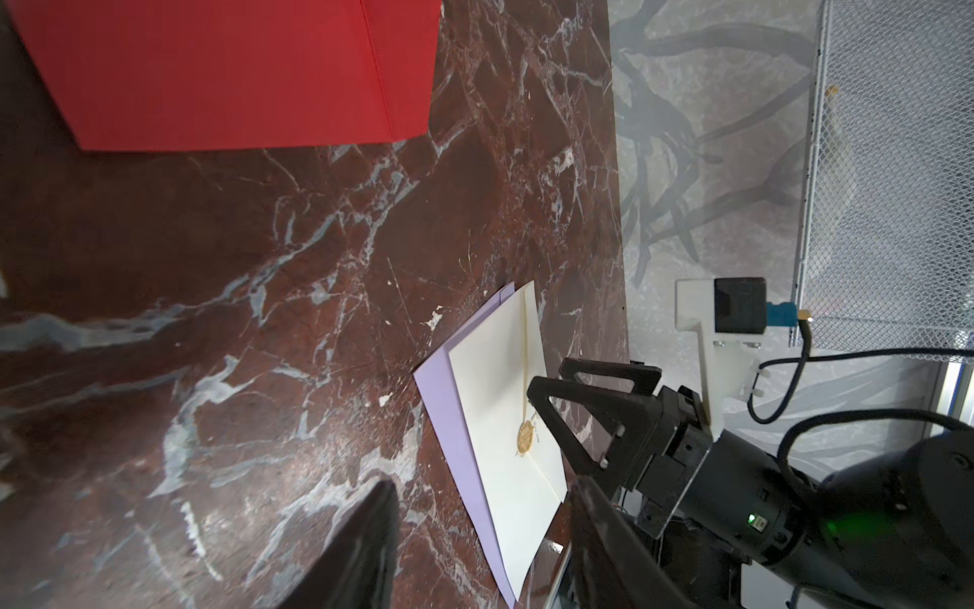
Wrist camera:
[request] Suppose the red envelope at [164, 74] was accidentally set down in the cream paper envelope at [498, 358]'s spot. To return it, should it go left or right in this view?
[reply] left
[request] For an observer way out past the red envelope at [164, 74] and the cream paper envelope at [498, 358], facing the camera, which would be the background object, the red envelope at [164, 74] or the cream paper envelope at [498, 358]?
[reply] the red envelope
[request] Flicking between left and right images of a stereo camera here, which would appear to jump more: the cream paper envelope at [498, 358] or the red envelope at [164, 74]?
[reply] the red envelope
[request] Listing them right to left as the camera sees them, which should I name first, the red envelope at [164, 74] or the cream paper envelope at [498, 358]?
[reply] the cream paper envelope
